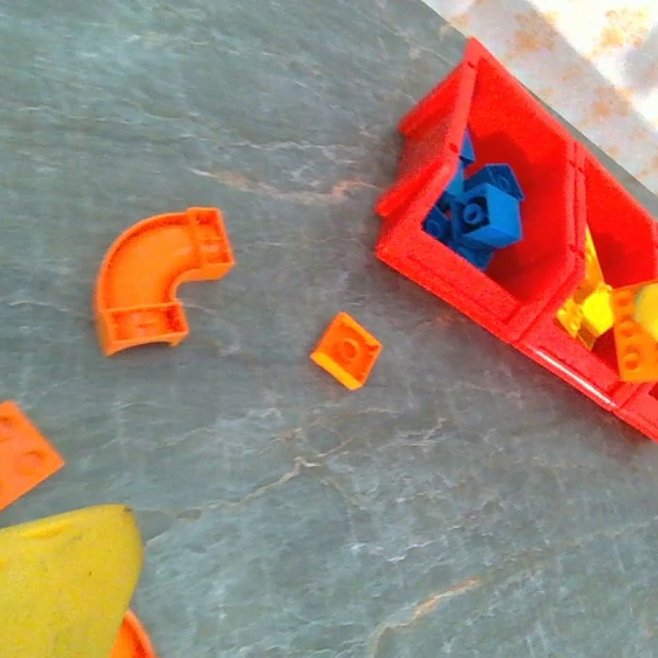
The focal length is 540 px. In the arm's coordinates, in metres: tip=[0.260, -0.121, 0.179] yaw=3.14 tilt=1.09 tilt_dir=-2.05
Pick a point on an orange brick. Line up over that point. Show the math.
Orange brick: at (7, 458)
Where the gripper would land: (123, 565)
Error right in the picture ≈ -0.049 m
Error up in the picture ≈ 0.033 m
Picture right, in the arm's axes = (cos(yaw), sin(yaw)) = (cos(3.14), sin(3.14)) = (-1.000, 0.002)
Picture up, in the arm's axes = (-sin(yaw), cos(yaw)) = (-0.002, -1.000)
Move = error right * picture right + error up * picture up = -0.049 * (-1.000, 0.002) + 0.033 * (-0.002, -1.000) = (0.049, -0.033) m
New position = tip + move = (0.260, -0.121) + (0.049, -0.033) = (0.309, -0.154) m
Distance to move = sqrt(0.049^2 + (-0.033)^2) = 0.059 m
Lined up to begin with (within 0.02 m)? 0.059 >= 0.02, so no
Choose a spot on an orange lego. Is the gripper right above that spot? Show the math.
Orange lego: at (172, 250)
Where the gripper would land: (123, 565)
Error right in the picture ≈ -0.010 m, ignoring height (the point only appears right of the landing spot because of the viewpoint)
Error up in the picture ≈ 0.137 m
Picture right, in the arm's axes = (cos(yaw), sin(yaw)) = (cos(3.14), sin(3.14)) = (-1.000, 0.002)
Picture up, in the arm's axes = (-sin(yaw), cos(yaw)) = (-0.002, -1.000)
Move = error right * picture right + error up * picture up = -0.010 * (-1.000, 0.002) + 0.137 * (-0.002, -1.000) = (0.010, -0.137) m
New position = tip + move = (0.260, -0.121) + (0.010, -0.137) = (0.270, -0.258) m
Distance to move = sqrt(0.010^2 + (-0.137)^2) = 0.137 m
Lined up (within 0.02 m)? 0.137 >= 0.02, so no
